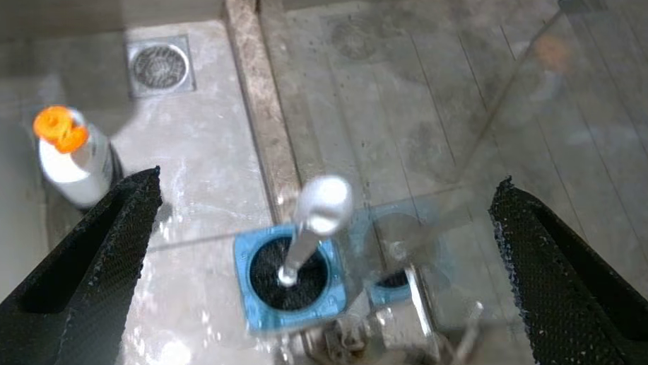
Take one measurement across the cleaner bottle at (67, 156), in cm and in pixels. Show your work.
Real span ≈ 6.4 cm
Edges: (46, 179), (96, 127)
Span in the image = √((96 - 46)² + (179 - 127)²) = 72 px
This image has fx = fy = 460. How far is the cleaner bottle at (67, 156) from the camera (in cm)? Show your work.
Distance from the camera = focal length × real span / span in the image = 460 × 6.4 / 72 = 40.9 cm
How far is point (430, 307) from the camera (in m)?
0.285
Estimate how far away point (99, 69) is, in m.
0.696
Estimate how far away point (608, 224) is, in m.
0.690
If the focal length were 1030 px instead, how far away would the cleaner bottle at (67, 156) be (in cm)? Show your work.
Distance from the camera = focal length × real span / span in the image = 1030 × 6.4 / 72 = 91.6 cm
